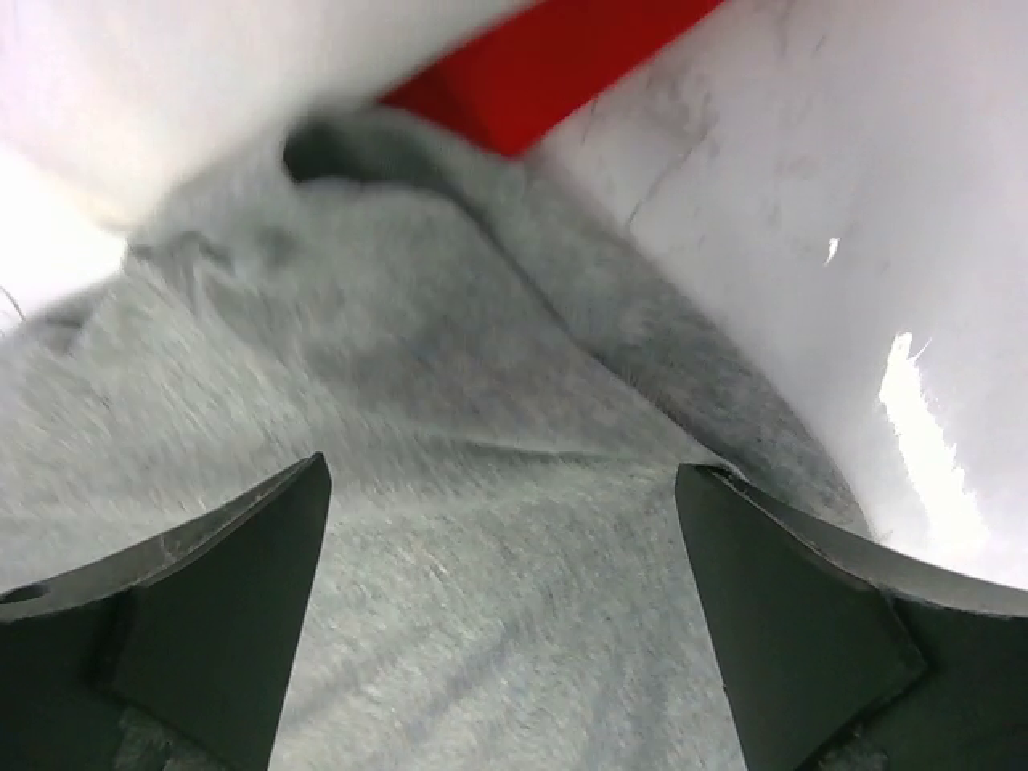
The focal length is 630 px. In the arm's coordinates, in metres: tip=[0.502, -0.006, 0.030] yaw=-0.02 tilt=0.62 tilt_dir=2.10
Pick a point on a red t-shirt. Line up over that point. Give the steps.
Red t-shirt: pixel (546, 66)
Going straight down, the gripper lands at: (515, 459)
Error right in the picture ≈ 0.010 m
Error up in the picture ≈ 0.086 m
Picture right, in the arm's axes = (cos(yaw), sin(yaw)) = (cos(-0.02), sin(-0.02)) = (1.000, -0.020)
Picture up, in the arm's axes = (-sin(yaw), cos(yaw)) = (0.020, 1.000)
Move = error right × picture right + error up × picture up = 0.010 × (1.000, -0.020) + 0.086 × (0.020, 1.000) = (0.012, 0.086) m
Target = tip + move = (0.502, -0.006) + (0.012, 0.086) = (0.514, 0.080) m
Distance to move = √(0.012² + 0.086²) = 0.087 m
Lined up already (within 0.02 m)? 0.087 ≥ 0.02, so no
